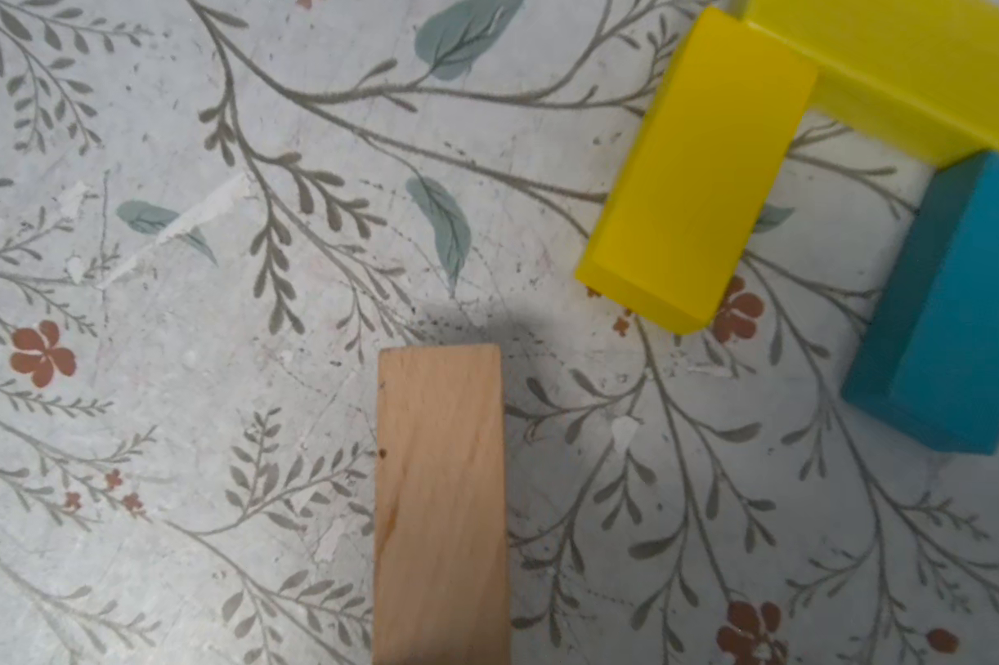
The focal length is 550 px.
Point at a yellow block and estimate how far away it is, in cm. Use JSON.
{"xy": [723, 118], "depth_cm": 12.1}
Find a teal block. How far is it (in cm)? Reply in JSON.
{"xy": [995, 241], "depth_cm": 12.5}
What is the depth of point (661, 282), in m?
0.119
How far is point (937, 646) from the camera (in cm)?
13.8
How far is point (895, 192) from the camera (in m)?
0.139
